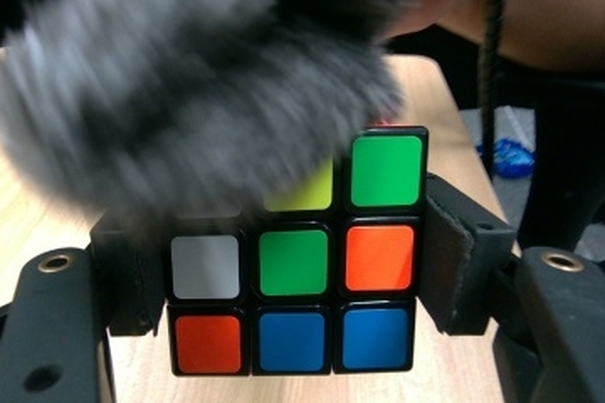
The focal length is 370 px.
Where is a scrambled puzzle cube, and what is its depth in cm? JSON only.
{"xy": [293, 277], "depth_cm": 8.7}
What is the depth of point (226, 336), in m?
0.090
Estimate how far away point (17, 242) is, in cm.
25.4
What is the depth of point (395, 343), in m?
0.089
